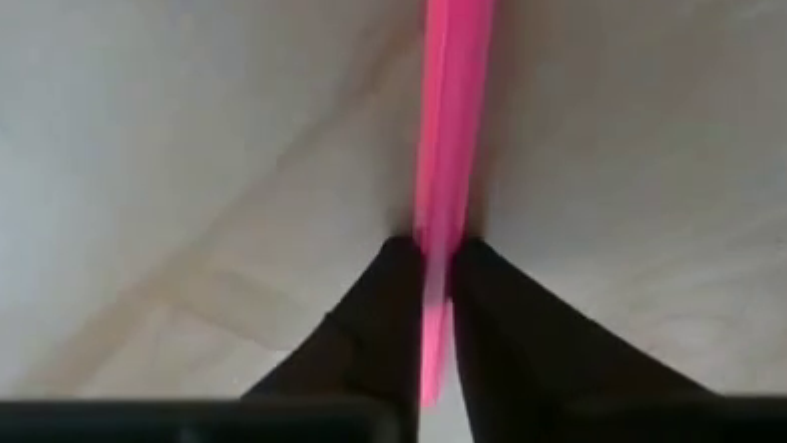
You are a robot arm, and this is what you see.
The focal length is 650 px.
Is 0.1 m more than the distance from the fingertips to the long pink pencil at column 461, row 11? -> yep
